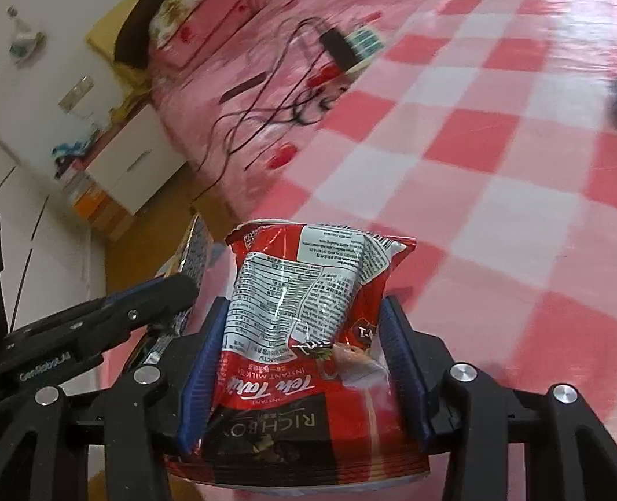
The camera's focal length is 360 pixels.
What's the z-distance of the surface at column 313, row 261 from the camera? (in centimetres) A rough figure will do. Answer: 12 cm
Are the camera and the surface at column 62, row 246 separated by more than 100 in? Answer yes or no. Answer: no
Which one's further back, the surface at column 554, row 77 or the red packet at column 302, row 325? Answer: the surface at column 554, row 77
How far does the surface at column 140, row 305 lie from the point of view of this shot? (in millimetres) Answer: 162 mm
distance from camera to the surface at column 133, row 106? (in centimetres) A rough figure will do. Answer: 161 cm
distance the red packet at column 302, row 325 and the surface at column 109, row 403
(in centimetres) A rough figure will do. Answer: 6 cm
